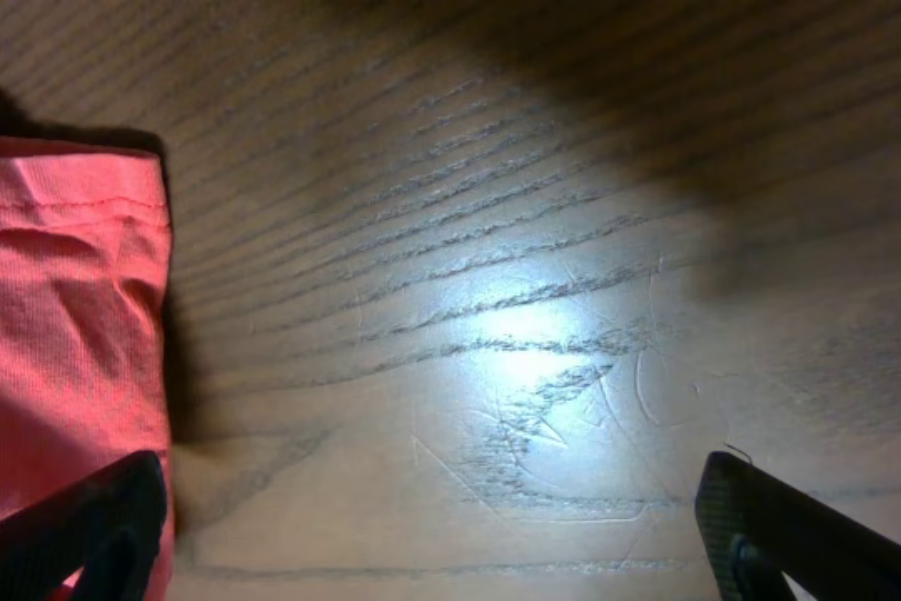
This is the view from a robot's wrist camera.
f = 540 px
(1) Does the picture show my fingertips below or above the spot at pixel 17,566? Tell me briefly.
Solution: The fingertips appear above the spot at pixel 17,566 in the picture.
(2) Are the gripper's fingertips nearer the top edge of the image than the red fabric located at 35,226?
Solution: No.
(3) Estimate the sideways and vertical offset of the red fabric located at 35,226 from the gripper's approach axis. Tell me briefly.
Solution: It's 0.100m left and 0.031m up in the gripper's frame.
